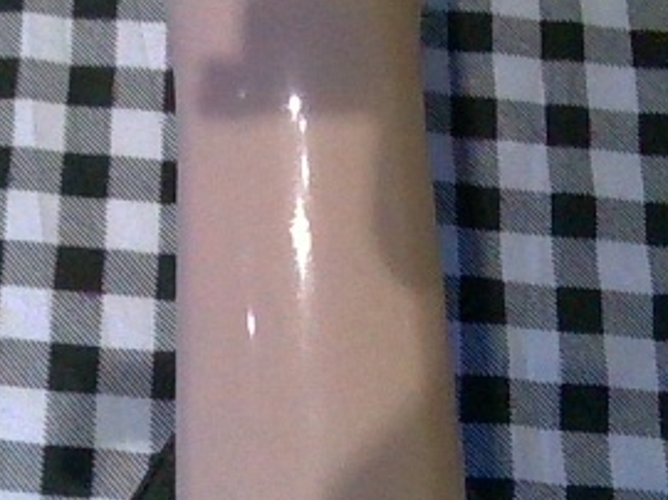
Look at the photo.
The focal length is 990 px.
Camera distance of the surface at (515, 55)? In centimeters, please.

22.9

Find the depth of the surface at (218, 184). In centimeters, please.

8.4

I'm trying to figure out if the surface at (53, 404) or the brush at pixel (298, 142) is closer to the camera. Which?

brush at pixel (298, 142)

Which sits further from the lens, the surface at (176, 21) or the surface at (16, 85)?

surface at (16, 85)

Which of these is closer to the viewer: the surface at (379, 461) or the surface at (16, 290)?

surface at (379, 461)

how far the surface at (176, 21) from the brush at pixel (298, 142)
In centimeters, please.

1.9

